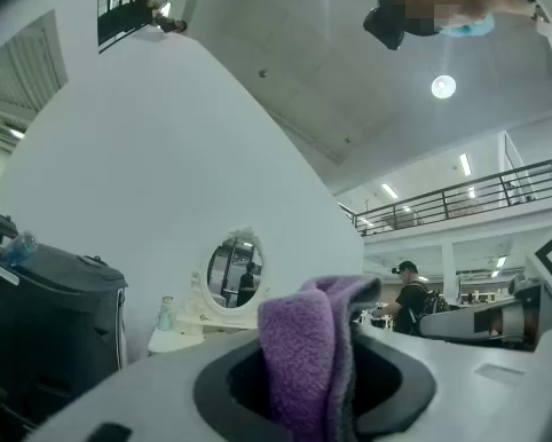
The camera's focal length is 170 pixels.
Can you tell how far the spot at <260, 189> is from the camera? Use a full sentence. From where the picture was taken, the spot at <260, 189> is about 1.7 metres away.
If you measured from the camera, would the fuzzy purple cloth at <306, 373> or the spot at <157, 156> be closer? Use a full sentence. Measured from the camera, the closer of the fuzzy purple cloth at <306, 373> and the spot at <157, 156> is the fuzzy purple cloth at <306, 373>.
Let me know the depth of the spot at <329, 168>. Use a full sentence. The camera's distance to the spot at <329, 168> comes out to 5.4 metres.
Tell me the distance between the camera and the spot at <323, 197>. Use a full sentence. Measured from the camera, the spot at <323, 197> is 2.1 metres away.
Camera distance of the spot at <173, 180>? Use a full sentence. The image puts the spot at <173, 180> at a depth of 1.3 metres.
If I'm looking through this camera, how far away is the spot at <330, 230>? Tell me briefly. The spot at <330, 230> is at a depth of 2.1 metres.
